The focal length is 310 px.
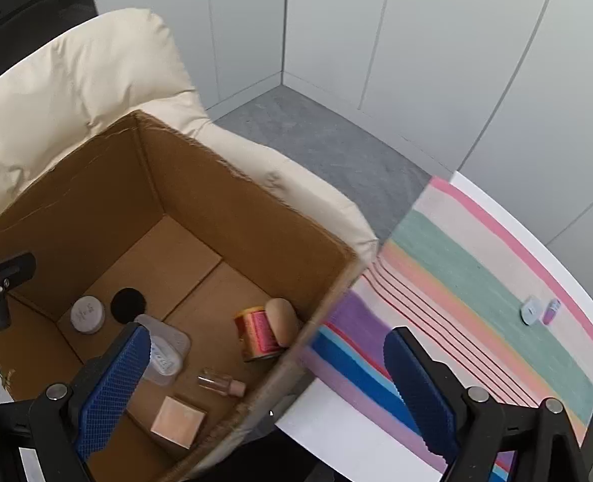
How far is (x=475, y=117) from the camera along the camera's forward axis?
0.858 metres

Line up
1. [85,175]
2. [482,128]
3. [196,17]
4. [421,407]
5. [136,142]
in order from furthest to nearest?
[482,128]
[196,17]
[136,142]
[85,175]
[421,407]

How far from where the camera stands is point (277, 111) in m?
1.269

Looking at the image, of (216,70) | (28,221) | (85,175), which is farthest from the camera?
(216,70)

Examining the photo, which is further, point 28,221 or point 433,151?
point 433,151

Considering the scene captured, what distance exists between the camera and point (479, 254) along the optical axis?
0.460m

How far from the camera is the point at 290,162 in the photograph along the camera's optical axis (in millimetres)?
414

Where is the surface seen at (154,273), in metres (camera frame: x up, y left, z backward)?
(-0.049, 0.211, -0.426)

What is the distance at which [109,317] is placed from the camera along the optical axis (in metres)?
0.379

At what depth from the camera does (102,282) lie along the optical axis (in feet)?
1.335

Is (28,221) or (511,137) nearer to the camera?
(28,221)

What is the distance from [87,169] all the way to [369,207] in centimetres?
91.0

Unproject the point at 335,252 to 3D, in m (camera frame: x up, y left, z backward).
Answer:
(-0.009, -0.032, -0.256)

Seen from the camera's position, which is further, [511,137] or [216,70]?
[216,70]

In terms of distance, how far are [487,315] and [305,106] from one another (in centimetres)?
117.0

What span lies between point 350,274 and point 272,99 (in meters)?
1.278

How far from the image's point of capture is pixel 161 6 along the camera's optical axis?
65.2 centimetres

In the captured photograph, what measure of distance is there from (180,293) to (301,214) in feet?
0.824

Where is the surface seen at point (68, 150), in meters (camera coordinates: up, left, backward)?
(0.146, 0.353, -0.375)

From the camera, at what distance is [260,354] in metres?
0.348

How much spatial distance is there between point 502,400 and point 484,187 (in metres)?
0.884

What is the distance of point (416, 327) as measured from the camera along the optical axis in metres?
0.392

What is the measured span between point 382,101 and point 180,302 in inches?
41.50
